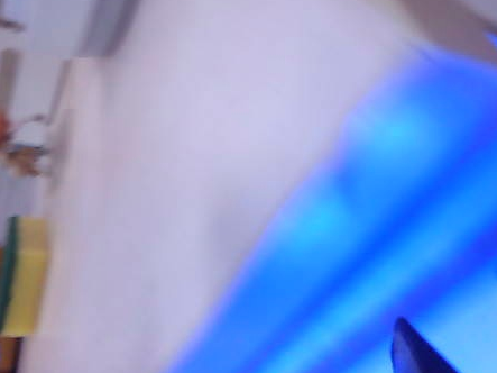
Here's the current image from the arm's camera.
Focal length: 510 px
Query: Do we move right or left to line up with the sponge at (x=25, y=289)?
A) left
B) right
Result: A
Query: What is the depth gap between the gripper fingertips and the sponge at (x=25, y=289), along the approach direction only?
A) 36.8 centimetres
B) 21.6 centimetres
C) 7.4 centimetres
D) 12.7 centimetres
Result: B
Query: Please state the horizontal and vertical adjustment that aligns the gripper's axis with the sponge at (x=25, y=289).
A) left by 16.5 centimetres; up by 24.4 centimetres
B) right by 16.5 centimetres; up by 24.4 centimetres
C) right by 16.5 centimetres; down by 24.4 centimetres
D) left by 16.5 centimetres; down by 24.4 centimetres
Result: D
